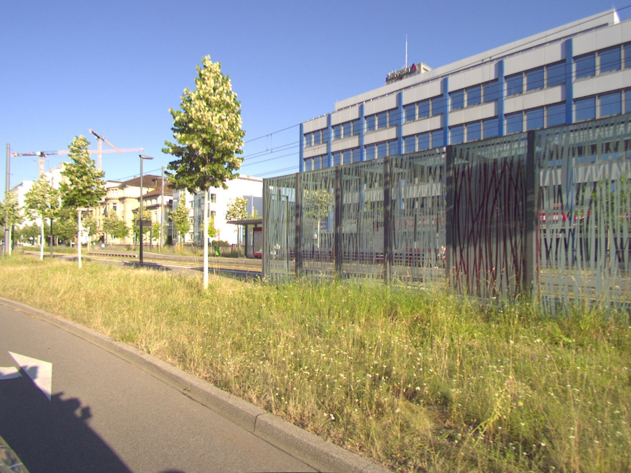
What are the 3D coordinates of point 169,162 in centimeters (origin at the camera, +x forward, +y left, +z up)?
(938, 354, 175)

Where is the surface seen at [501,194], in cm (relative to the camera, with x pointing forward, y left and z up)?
(618, -283, 62)

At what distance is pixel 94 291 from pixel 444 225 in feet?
28.7

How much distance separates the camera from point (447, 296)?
547 cm

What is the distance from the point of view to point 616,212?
16.8 feet

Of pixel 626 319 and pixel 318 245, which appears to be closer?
pixel 626 319

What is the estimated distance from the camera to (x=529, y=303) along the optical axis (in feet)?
18.9

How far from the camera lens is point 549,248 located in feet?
18.2

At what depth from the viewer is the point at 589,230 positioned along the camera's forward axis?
524 centimetres

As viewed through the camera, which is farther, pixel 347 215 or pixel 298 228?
pixel 298 228

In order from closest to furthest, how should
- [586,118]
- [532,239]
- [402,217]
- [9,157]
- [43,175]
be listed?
[586,118] → [532,239] → [402,217] → [43,175] → [9,157]

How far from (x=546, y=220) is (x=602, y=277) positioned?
95 cm

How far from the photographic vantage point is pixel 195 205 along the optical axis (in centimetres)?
7412

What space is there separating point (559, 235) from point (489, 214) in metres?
1.06

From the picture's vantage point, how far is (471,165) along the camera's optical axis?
648 centimetres

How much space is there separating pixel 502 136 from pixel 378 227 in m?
2.48

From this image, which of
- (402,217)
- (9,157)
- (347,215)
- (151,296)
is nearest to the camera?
(402,217)

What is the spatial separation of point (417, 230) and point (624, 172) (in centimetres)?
282

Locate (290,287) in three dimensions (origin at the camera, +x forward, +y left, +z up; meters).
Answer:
(8.76, 0.58, -1.11)

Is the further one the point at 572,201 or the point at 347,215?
the point at 347,215

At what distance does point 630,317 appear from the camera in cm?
474

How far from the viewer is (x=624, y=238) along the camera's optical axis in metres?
5.23

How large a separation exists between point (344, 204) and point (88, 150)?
44.0 feet
